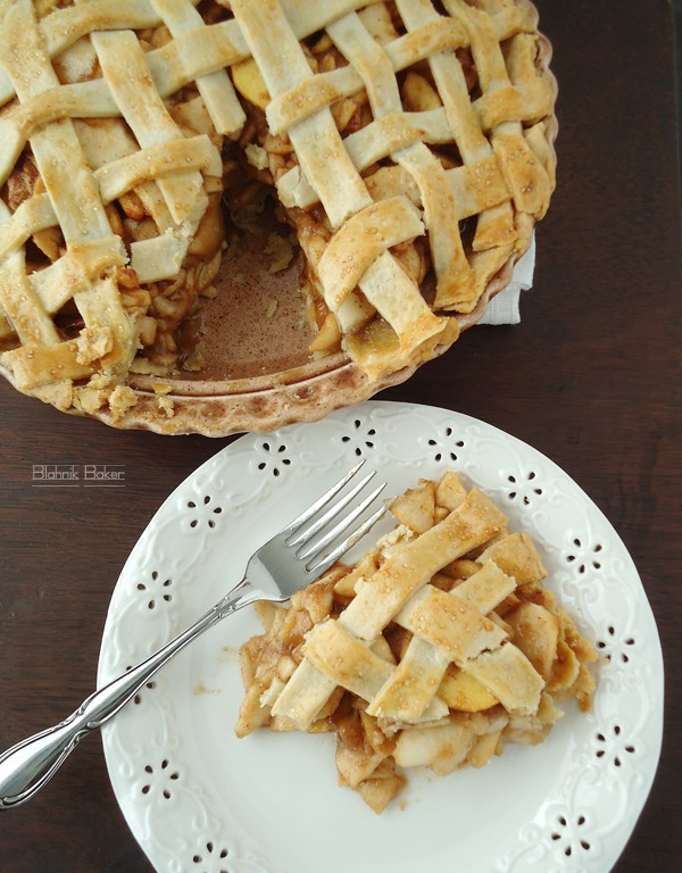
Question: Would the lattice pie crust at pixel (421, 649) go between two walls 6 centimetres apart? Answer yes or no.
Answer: no

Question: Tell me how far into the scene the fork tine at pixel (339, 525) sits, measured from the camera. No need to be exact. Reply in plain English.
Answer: The camera is separated from the fork tine at pixel (339, 525) by 45 centimetres.

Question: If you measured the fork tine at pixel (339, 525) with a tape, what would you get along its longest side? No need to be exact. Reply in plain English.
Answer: The real-world length of the fork tine at pixel (339, 525) comes to approximately 4 centimetres.

